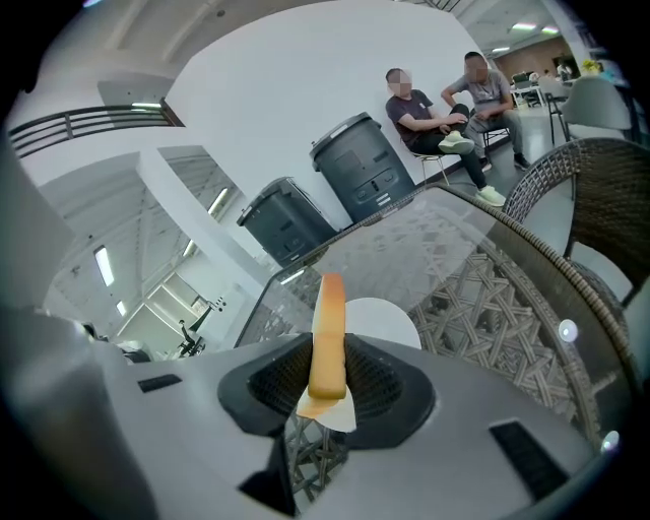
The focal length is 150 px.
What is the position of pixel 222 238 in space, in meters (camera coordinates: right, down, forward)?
(-1.002, -0.209, 1.330)

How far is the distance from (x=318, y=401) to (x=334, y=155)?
1212mm

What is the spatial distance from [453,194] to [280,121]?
6.660 feet

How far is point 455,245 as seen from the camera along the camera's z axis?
0.187 m

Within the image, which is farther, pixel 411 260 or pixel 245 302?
pixel 245 302

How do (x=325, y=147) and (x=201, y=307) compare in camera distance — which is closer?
(x=325, y=147)

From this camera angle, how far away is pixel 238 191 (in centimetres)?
391.1

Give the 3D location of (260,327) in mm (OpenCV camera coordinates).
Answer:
(-178, 185, 381)

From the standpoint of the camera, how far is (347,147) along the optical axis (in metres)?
0.917

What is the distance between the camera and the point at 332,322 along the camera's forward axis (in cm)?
10.8

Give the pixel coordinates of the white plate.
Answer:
[384,323]

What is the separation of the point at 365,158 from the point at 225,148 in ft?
6.233

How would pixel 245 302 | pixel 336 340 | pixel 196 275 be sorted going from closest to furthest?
pixel 336 340
pixel 245 302
pixel 196 275

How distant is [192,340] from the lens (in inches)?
135.03

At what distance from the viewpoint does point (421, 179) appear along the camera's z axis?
5.046 feet

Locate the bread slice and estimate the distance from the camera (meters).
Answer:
(328, 334), 0.102 meters

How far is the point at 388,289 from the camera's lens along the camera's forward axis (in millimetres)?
222

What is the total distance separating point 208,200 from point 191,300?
4110 millimetres

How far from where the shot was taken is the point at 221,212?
412.5 centimetres
